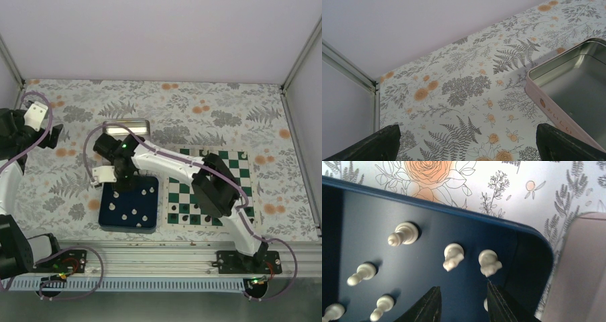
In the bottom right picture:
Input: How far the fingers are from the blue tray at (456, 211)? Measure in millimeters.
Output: It measures 55 mm.
